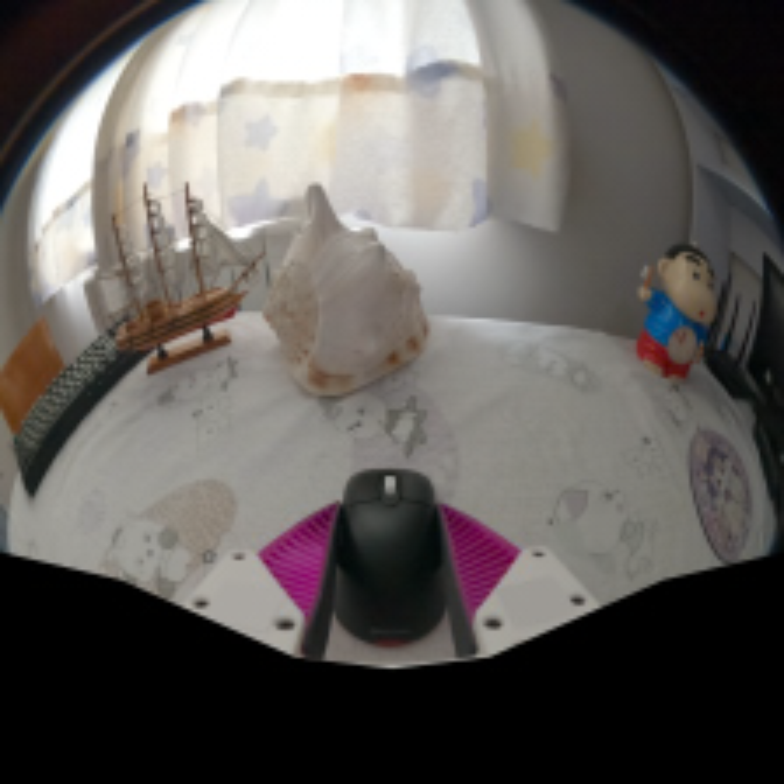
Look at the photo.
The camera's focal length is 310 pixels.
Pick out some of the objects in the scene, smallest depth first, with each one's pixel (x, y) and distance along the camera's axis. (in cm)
- large white seashell: [344, 313], 26.2 cm
- wooden model sailing ship: [166, 288], 27.7 cm

